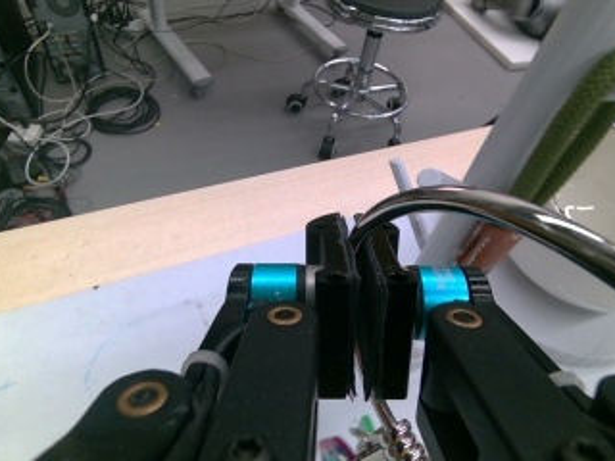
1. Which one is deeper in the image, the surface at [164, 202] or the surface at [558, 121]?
The surface at [164, 202].
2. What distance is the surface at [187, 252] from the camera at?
Around 30.9 cm.
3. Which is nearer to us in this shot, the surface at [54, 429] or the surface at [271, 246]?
The surface at [54, 429].
